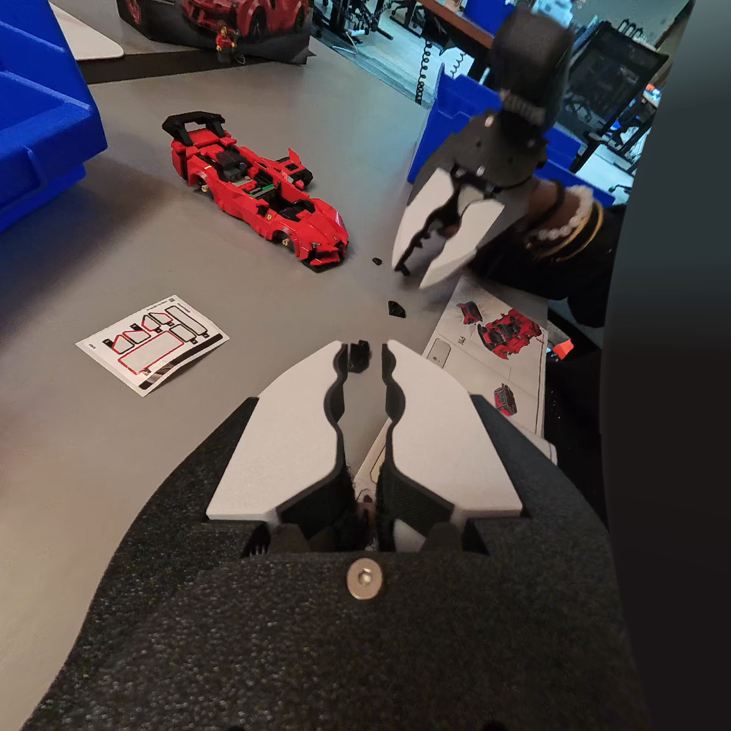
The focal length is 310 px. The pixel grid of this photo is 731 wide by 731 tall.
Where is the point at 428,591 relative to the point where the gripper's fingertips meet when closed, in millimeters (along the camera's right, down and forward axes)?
(10, 44, -96)

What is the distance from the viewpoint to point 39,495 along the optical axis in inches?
5.62

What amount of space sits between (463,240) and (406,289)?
76mm

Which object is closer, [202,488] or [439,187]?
[202,488]

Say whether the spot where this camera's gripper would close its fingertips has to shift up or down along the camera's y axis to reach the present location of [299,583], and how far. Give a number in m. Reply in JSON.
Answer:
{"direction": "down", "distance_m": 0.044}

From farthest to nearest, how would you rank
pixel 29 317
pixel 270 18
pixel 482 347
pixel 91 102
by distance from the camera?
pixel 270 18 → pixel 482 347 → pixel 91 102 → pixel 29 317

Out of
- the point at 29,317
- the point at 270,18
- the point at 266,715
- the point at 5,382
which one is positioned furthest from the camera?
the point at 270,18

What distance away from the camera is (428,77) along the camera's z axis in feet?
11.245

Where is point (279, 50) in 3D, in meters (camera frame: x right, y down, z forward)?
(-0.145, -0.531, 0.517)

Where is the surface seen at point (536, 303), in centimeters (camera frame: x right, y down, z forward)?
(22.3, -8.1, 40.0)

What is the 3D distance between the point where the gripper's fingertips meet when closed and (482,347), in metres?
0.207

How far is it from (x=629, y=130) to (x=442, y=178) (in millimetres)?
6784

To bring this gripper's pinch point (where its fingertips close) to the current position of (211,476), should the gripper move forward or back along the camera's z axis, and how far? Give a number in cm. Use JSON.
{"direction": "back", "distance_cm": 7.3}

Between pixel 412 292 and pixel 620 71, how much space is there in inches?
106.94

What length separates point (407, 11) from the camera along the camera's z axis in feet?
14.923

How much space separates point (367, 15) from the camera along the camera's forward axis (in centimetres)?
349.2

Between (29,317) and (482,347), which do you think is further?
(482,347)

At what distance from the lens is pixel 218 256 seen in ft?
0.843

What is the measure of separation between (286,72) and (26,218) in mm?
510

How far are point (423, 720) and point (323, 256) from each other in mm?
295

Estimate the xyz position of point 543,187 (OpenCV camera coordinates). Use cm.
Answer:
(16.8, -16.8, 28.9)

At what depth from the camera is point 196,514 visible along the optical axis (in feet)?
0.209

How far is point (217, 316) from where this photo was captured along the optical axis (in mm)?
227

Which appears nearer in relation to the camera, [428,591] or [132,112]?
[428,591]

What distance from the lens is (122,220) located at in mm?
241

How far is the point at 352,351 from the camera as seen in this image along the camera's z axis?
9.66 inches

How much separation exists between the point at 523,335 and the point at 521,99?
214 mm
